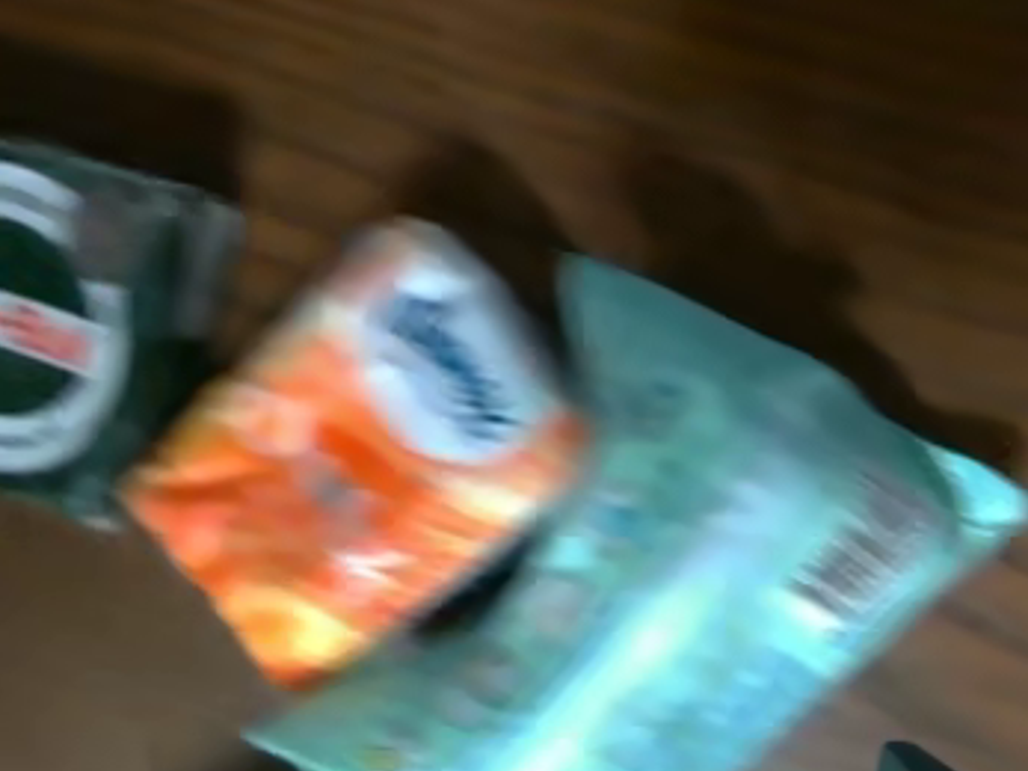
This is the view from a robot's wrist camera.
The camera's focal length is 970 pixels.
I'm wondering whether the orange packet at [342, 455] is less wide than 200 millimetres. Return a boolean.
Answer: True
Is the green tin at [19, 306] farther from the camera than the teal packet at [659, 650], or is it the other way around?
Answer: The green tin
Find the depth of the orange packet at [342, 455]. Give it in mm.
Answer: 159 millimetres
